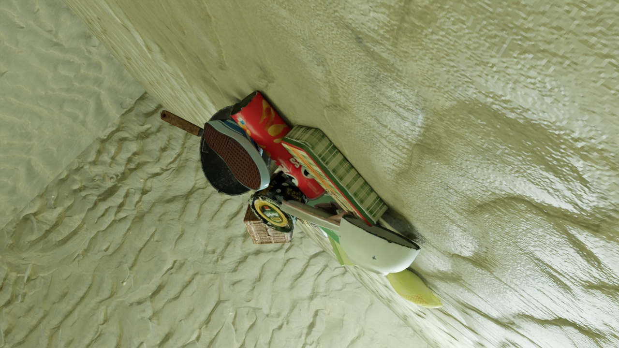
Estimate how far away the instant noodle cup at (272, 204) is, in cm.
112.6
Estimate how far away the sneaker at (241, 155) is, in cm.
88.5
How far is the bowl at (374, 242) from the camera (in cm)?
81.8
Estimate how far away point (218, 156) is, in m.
1.017
